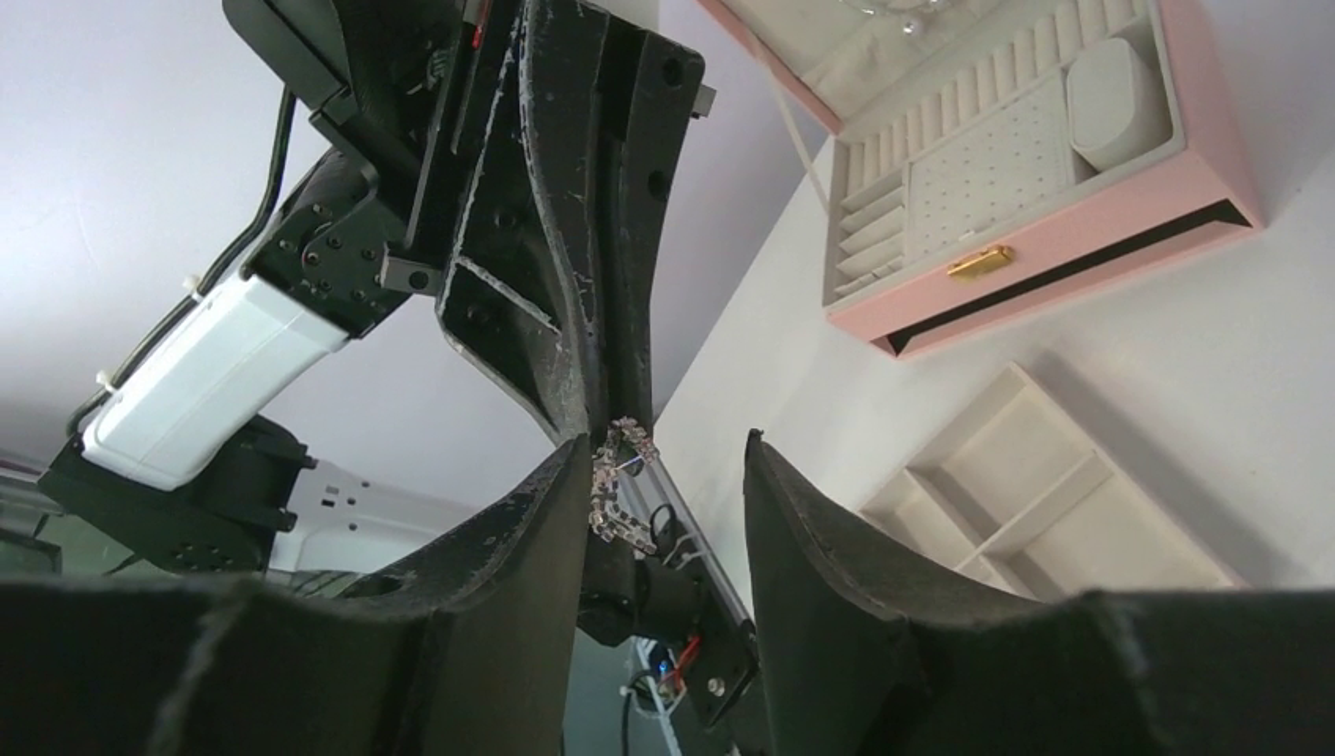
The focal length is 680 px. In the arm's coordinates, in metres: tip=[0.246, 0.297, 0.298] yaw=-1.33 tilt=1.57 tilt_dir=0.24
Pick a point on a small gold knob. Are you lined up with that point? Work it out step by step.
Small gold knob: pixel (994, 259)
Spot straight below the gripper: (1242, 671)
Gap right in the picture ≈ 0.000 m
Gap up in the picture ≈ 0.215 m
Picture right, in the arm's axes = (cos(yaw), sin(yaw)) = (cos(-1.33), sin(-1.33)) = (0.238, -0.971)
Picture up, in the arm's axes = (-sin(yaw), cos(yaw)) = (0.971, 0.238)
Move = gap right · picture right + gap up · picture up = 0.000 · (0.238, -0.971) + 0.215 · (0.971, 0.238) = (0.209, 0.051) m
Goal = tip + move = (0.246, 0.297) + (0.209, 0.051) = (0.455, 0.348) m
Distance to move = √(0.209² + 0.051²) = 0.215 m
Lined up (within 0.02 m)? 0.215 ≥ 0.02, so no
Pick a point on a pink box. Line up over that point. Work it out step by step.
Pink box: pixel (1068, 227)
Spot straight below the gripper: (1242, 671)
Gap right in the picture ≈ 0.040 m (measured parallel to the ground, though from here the point appears left of the landing spot)
Gap up in the picture ≈ 0.208 m
Picture right, in the arm's axes = (cos(yaw), sin(yaw)) = (cos(-1.33), sin(-1.33)) = (0.238, -0.971)
Picture up, in the arm's axes = (-sin(yaw), cos(yaw)) = (0.971, 0.238)
Move = gap right · picture right + gap up · picture up = 0.040 · (0.238, -0.971) + 0.208 · (0.971, 0.238) = (0.211, 0.011) m
Goal = tip + move = (0.246, 0.297) + (0.211, 0.011) = (0.457, 0.308) m
Distance to move = √(0.211² + 0.011²) = 0.211 m
Lined up before the move (within 0.02 m)? 0.211 ≥ 0.02, so no
